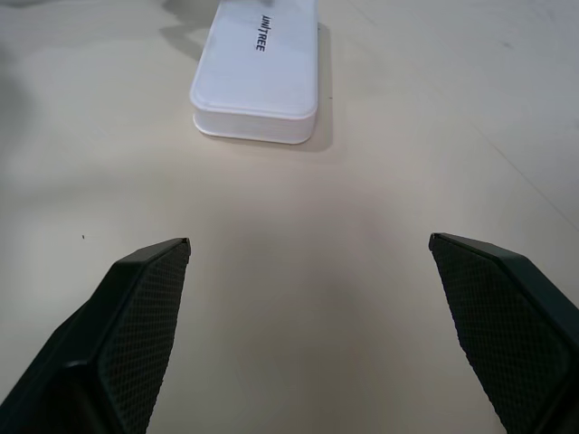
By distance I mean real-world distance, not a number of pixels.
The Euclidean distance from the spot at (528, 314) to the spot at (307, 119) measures 152 millimetres.
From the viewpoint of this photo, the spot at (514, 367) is 67 millimetres away.
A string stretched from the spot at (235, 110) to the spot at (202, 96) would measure 19 millimetres.
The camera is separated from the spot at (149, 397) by 71 millimetres.
